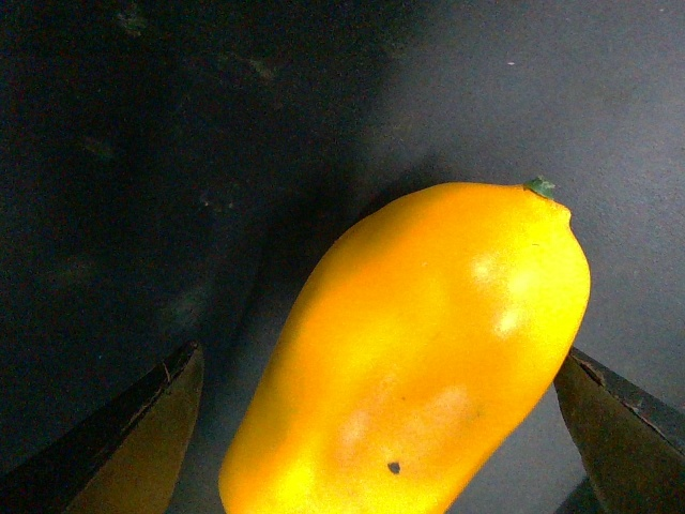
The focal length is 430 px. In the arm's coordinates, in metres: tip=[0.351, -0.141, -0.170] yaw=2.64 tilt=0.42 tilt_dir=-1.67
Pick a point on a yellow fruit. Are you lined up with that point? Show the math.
Yellow fruit: pixel (431, 327)
Where the gripper would land: (376, 357)
Gap right in the picture ≈ 0.012 m
Gap up in the picture ≈ 0.012 m
Picture right, in the arm's axes = (cos(yaw), sin(yaw)) = (cos(2.64), sin(2.64)) = (-0.877, 0.481)
Picture up, in the arm's axes = (-sin(yaw), cos(yaw)) = (-0.481, -0.877)
Move = gap right × picture right + gap up × picture up = 0.012 × (-0.877, 0.481) + 0.012 × (-0.481, -0.877) = (-0.016, -0.005) m
Goal = tip + move = (0.351, -0.141) + (-0.016, -0.005) = (0.335, -0.146) m
Length of the move = √((-0.016)² + (-0.005)²) = 0.017 m
Lined up (within 0.02 m)? 0.017 < 0.02, so yes
